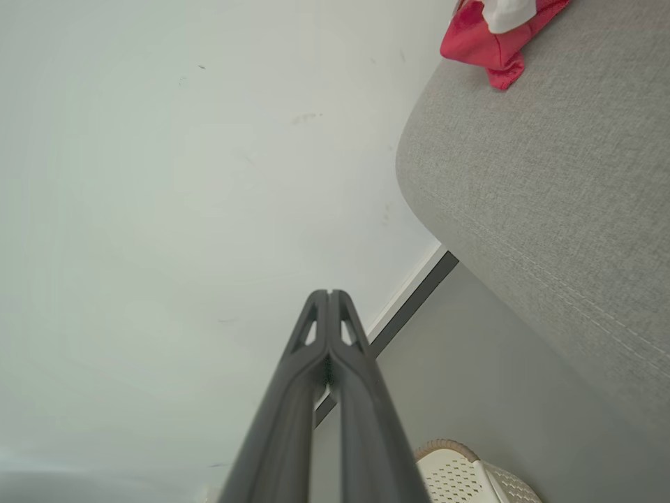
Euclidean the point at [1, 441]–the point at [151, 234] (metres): 0.709
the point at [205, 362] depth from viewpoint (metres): 0.751
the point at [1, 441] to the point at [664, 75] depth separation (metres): 0.581
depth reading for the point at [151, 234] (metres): 0.608
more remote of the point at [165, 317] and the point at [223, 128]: point at [165, 317]
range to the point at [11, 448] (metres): 0.762
